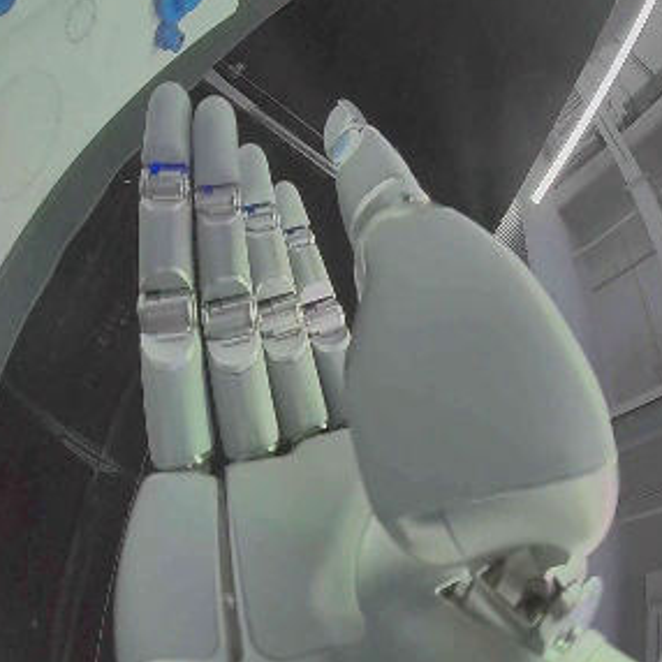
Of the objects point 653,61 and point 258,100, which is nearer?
point 258,100

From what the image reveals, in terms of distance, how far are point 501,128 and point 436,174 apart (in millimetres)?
322

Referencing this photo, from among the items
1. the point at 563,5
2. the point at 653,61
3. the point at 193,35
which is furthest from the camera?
the point at 653,61

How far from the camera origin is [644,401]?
101.2cm

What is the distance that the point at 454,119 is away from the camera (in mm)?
962

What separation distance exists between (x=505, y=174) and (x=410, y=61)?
2.043ft

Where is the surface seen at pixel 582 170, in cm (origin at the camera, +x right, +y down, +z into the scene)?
(235.6, -111.9, 211.6)

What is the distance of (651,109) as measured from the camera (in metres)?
1.409

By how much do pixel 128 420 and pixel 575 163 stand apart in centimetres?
346.8

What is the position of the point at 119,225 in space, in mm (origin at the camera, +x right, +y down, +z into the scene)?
(-566, -186, 712)

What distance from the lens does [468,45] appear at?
79.5cm

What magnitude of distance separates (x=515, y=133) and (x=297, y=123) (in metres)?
0.898

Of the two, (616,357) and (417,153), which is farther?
(616,357)

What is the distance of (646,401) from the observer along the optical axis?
3.284 ft

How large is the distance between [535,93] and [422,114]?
0.529 metres

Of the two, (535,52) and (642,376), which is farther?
(642,376)

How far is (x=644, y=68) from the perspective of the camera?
137.5cm

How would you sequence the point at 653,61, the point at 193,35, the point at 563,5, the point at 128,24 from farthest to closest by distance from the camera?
the point at 653,61 → the point at 563,5 → the point at 193,35 → the point at 128,24

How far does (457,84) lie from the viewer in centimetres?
88.2

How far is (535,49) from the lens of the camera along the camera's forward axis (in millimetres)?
798

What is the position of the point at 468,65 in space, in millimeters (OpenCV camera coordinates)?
(471, -736, 841)

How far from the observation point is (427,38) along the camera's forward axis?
780mm

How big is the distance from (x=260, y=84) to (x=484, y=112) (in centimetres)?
83.1
